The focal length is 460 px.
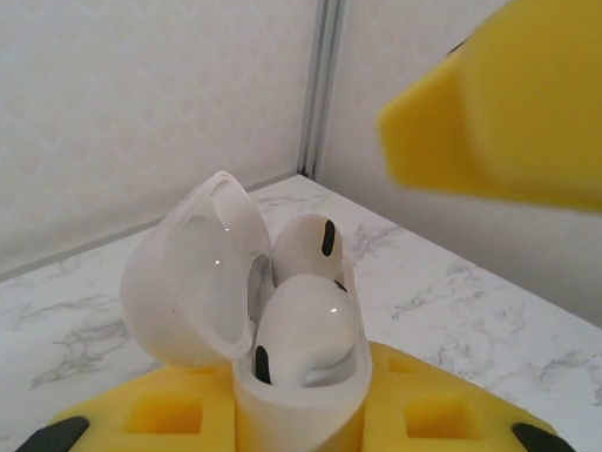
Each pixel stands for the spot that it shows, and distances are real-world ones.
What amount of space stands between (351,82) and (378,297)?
41.4cm

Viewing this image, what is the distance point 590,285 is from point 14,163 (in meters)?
0.768

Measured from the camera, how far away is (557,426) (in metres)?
0.454

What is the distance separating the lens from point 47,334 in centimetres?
46.8

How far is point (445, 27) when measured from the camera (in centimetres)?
67.7

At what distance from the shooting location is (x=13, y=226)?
548 mm

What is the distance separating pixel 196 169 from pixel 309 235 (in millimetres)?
664

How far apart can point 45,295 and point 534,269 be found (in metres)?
0.673

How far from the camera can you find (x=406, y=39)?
722 mm

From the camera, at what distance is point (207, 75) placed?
66.1cm

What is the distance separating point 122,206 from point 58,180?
0.106 m

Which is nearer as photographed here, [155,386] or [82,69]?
[155,386]

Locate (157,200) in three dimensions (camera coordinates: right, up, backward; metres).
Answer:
(-0.220, 0.039, -0.699)

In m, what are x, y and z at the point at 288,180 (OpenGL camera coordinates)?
(-0.024, 0.084, -0.847)

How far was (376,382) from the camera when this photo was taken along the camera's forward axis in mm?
71

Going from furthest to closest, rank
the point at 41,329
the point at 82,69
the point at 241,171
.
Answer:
1. the point at 241,171
2. the point at 82,69
3. the point at 41,329

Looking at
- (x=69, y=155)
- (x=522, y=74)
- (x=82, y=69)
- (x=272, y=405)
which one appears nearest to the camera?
(x=522, y=74)

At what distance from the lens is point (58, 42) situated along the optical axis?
0.492 metres

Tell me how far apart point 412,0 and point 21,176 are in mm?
597

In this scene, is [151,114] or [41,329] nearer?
[41,329]

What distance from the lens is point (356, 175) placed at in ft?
2.857

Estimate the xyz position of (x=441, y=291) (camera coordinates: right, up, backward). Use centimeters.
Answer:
(19.0, -8.9, -62.0)
